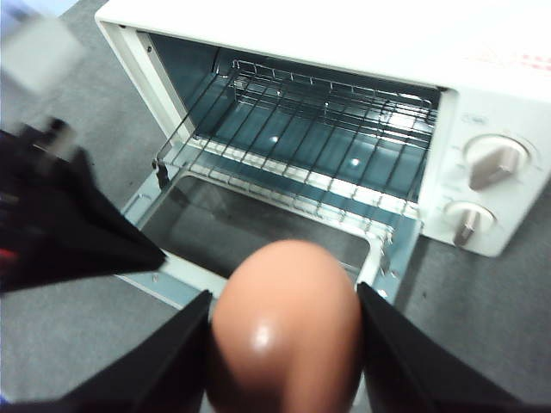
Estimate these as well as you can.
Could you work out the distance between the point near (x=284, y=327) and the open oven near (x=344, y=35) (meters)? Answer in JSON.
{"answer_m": 0.222}
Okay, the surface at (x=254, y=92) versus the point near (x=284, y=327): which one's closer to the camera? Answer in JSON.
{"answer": "point near (x=284, y=327)"}
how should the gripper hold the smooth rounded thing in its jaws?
Grip it gently but securely around the sides so it doesn't slip or get crushed.
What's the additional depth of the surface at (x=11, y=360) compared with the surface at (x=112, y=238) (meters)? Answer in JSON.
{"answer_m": 0.158}
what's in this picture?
A gripper holds a smooth reddish-brown rounded object in front of an open white toaster oven on a dark grey surface, with another dark gripper-like part at the left.
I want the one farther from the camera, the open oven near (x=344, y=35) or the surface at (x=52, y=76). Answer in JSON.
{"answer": "open oven near (x=344, y=35)"}
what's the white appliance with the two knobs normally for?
toasting, baking or heating food
